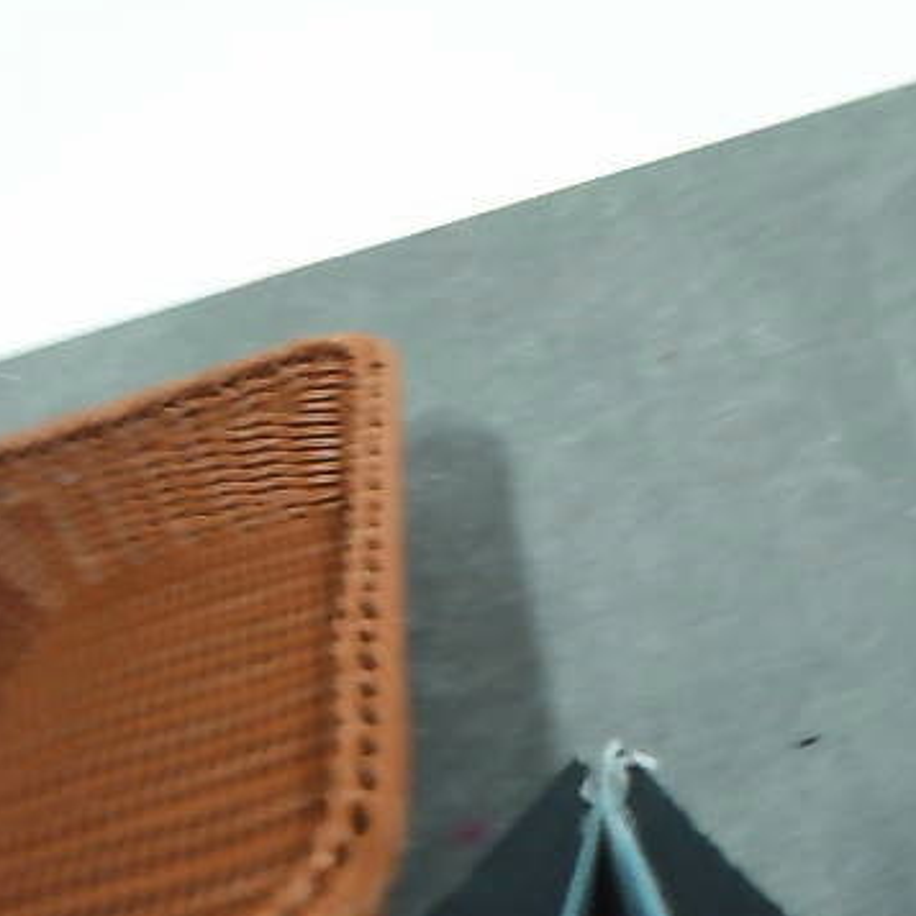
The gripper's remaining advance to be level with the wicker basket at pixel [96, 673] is 23.3 cm.
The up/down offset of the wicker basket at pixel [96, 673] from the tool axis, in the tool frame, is 9.8 cm down.
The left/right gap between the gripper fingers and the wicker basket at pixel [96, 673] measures 16.8 cm left.
